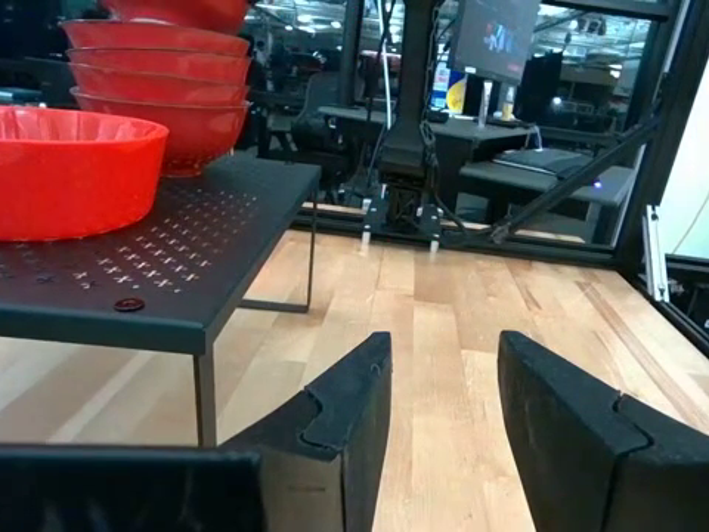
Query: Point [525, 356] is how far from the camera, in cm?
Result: 8.7 cm
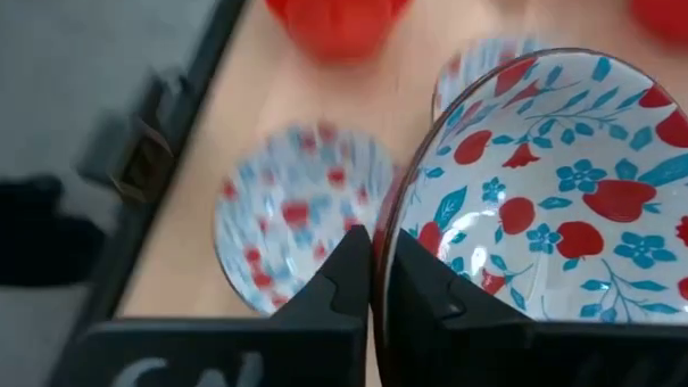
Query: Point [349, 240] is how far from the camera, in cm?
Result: 9.3 cm
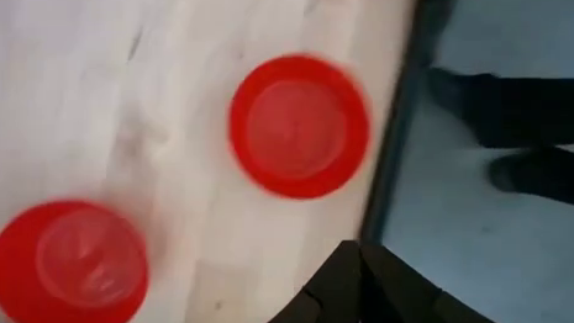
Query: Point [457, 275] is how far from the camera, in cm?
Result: 118.7 cm
